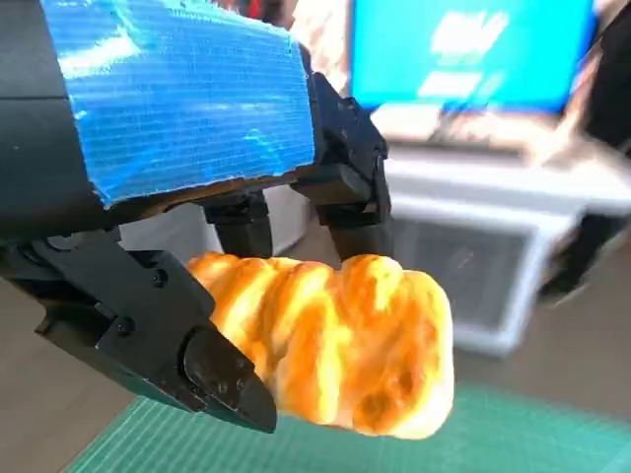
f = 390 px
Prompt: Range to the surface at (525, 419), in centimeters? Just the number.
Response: 32.3

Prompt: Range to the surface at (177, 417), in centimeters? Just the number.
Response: 31.1

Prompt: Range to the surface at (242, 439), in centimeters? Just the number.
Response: 29.5

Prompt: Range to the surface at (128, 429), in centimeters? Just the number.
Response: 29.9

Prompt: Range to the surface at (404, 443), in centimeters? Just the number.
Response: 29.8

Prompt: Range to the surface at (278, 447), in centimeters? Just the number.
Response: 29.0

